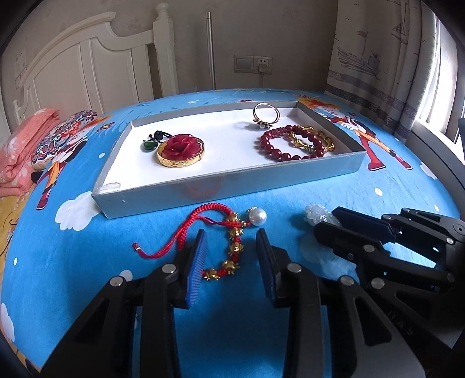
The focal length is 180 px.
How far from the camera would you say the red flower at (181, 146) is?
=> 7.4 in
How far from the camera would you say the grey box at (205, 188) is?
=> 5.6 in
The red flower at (181, 146): how wide?
=> 1.7 in
For the log: distance between the grey box at (205, 188) and the red flower at (181, 146)?
=> 2.9 in
